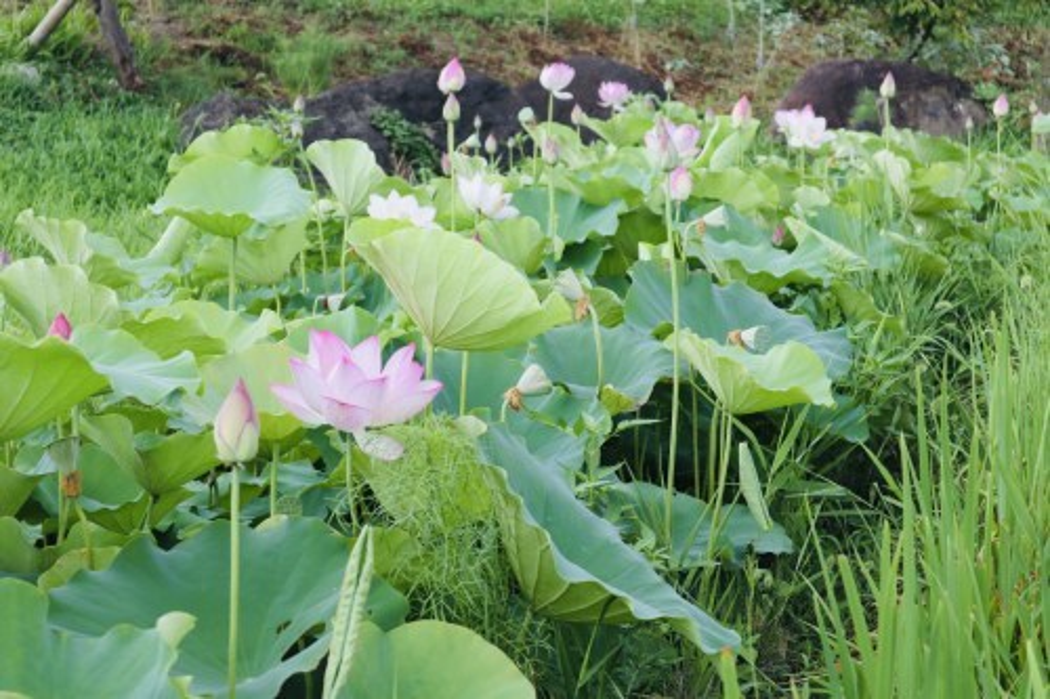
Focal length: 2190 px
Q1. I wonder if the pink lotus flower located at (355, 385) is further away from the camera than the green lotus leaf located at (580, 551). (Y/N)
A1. N

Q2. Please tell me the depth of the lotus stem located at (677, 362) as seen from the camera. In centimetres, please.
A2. Approx. 402cm

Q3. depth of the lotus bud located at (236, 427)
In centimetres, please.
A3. Approx. 265cm

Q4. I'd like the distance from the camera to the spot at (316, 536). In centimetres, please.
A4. Approx. 316cm

